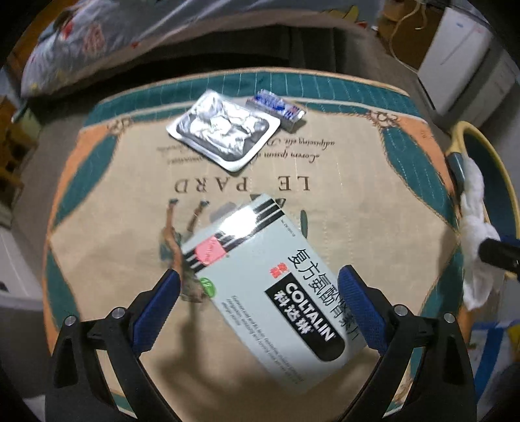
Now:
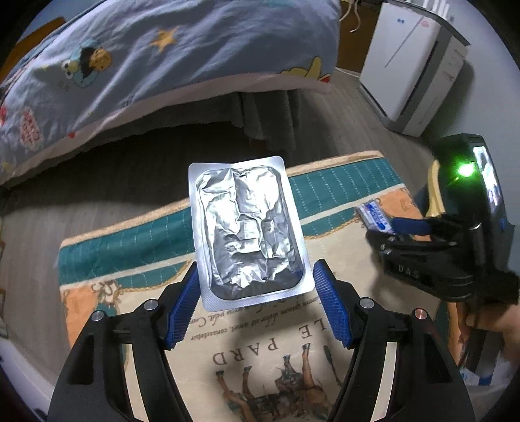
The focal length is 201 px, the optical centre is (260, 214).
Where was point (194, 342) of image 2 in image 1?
[168, 166]
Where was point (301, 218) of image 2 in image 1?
[311, 97]
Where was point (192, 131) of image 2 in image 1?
hidden
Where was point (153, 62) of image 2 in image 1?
out of view
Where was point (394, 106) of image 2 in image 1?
[443, 102]
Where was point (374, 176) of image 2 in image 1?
[396, 102]
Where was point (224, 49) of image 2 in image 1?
out of view
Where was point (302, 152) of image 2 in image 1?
hidden
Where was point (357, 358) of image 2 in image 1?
on the gripper
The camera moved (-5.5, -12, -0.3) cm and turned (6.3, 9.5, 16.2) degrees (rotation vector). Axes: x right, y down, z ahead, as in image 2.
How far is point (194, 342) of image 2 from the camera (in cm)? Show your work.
In image 1: (168, 166)
Lens distortion: too large to triangulate
Depth by eye ≈ 15.4 cm
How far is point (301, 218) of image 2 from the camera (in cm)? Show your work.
In image 1: (311, 97)
Lens distortion: too large to triangulate
Depth by eye ≈ 21.4 cm
